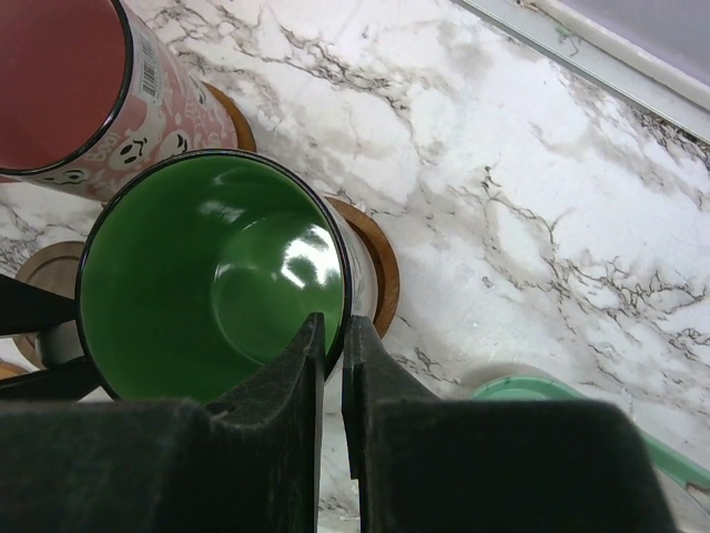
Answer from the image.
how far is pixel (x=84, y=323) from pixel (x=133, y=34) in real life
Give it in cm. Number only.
10.9

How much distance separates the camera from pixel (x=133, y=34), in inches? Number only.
6.4

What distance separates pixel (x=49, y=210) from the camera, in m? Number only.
0.299

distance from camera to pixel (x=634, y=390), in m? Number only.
0.256

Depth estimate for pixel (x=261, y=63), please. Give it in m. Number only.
0.288

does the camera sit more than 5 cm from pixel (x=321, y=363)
yep

